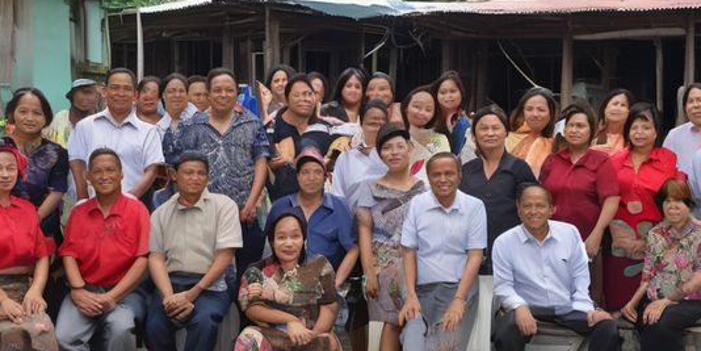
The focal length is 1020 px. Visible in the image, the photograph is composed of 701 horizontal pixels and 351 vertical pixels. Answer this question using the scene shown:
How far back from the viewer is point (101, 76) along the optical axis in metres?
11.5

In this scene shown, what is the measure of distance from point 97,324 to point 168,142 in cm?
128

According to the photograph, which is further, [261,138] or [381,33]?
[381,33]

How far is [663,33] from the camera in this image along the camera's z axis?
13864 millimetres

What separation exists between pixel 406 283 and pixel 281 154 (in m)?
1.44

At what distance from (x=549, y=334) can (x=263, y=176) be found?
1.79 metres

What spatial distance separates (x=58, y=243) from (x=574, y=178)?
276 centimetres

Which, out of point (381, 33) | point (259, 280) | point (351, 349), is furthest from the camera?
point (381, 33)

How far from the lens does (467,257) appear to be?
4.89 metres

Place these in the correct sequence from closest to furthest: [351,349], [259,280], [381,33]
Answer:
[259,280] → [351,349] → [381,33]

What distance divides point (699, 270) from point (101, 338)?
2.93 m

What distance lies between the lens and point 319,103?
6517 millimetres

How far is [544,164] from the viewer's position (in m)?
5.54

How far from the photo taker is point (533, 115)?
559 centimetres

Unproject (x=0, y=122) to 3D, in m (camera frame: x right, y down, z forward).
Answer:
(-3.09, -0.47, 9.07)

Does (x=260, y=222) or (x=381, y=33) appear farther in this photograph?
(x=381, y=33)

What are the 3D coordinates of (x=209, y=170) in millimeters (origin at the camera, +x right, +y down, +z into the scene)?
(-764, -30, 5548)

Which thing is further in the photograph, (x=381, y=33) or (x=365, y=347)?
(x=381, y=33)

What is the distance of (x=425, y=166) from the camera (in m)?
5.13

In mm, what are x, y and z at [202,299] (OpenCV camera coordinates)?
(-718, 599, 5011)

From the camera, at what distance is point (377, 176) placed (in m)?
5.46

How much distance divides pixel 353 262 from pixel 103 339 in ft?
4.23

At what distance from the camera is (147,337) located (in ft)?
16.3
